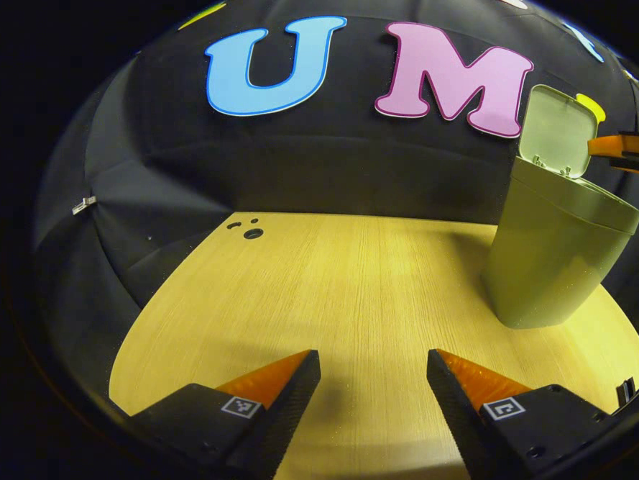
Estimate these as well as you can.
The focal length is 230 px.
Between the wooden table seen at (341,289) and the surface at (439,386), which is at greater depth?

The wooden table seen at (341,289).

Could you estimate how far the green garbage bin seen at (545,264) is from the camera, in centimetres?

Approx. 19.1 centimetres.

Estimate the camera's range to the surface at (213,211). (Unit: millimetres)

Approx. 706 millimetres.

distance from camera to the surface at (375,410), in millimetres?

Approx. 200 millimetres.

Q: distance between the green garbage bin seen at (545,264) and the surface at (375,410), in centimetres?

Approx. 31.3 centimetres.

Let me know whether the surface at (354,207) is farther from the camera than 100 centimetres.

No.

